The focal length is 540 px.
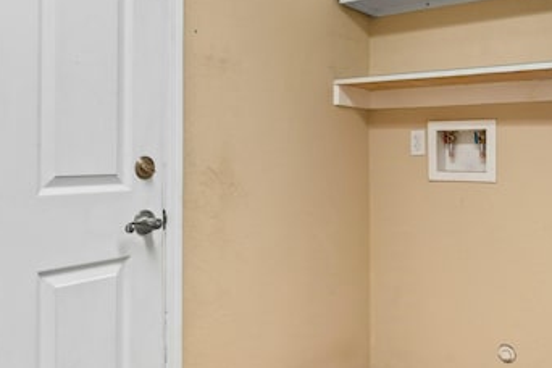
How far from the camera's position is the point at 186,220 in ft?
5.69

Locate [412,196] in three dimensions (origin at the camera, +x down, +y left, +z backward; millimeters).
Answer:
(54, -627, -2399)

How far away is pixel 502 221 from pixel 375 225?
0.61 meters

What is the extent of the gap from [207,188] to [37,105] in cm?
60

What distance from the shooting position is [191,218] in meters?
1.75

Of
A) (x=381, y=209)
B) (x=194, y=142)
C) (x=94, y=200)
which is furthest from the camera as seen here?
(x=381, y=209)

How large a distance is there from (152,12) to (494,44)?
4.58 ft

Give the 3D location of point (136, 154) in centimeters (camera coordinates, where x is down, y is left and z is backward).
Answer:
(-9, 38, -155)

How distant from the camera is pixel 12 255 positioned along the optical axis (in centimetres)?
131

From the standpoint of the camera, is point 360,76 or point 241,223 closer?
point 241,223

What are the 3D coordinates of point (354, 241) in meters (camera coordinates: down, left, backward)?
(0.26, -0.37, -2.45)

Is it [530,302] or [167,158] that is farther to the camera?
[530,302]

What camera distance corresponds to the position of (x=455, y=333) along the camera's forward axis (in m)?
2.30

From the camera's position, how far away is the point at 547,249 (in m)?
2.02

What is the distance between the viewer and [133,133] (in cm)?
153

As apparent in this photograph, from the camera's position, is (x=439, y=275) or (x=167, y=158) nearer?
(x=167, y=158)

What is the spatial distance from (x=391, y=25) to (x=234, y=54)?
0.95 meters

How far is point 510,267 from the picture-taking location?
6.97ft

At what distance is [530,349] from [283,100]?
140cm

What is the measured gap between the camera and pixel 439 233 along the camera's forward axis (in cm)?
232

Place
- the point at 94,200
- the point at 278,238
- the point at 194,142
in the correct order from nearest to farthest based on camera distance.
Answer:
the point at 94,200 < the point at 194,142 < the point at 278,238

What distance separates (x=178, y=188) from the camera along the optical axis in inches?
65.6

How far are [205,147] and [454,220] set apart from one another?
45.4 inches
